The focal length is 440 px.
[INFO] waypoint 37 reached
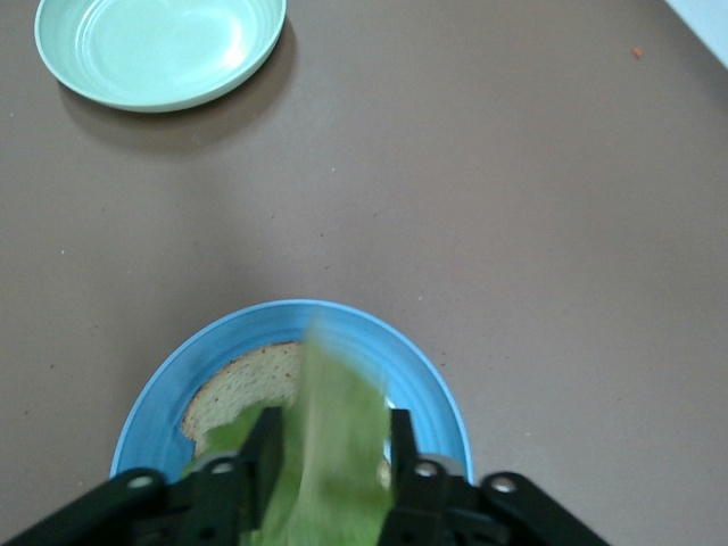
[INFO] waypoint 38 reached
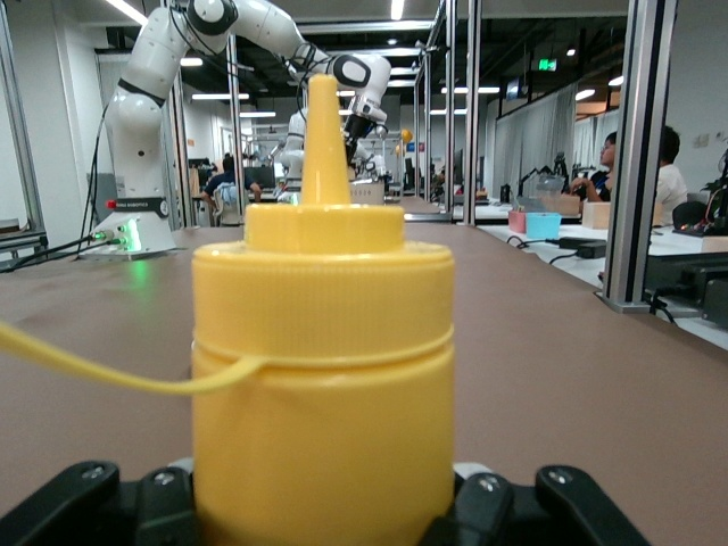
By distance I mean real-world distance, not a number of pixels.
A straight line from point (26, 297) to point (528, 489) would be 85.5 centimeters long.
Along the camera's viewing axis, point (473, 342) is 49.5 centimeters out.
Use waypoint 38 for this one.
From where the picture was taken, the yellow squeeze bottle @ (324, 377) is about 7.9 centimeters away.
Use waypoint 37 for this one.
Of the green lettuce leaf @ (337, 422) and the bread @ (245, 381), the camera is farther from the bread.
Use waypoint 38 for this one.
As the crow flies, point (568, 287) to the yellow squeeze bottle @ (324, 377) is 74.9 centimeters.
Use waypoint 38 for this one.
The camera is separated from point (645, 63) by 55.2 centimeters.
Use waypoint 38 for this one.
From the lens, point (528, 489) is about 10.6 centimeters away.
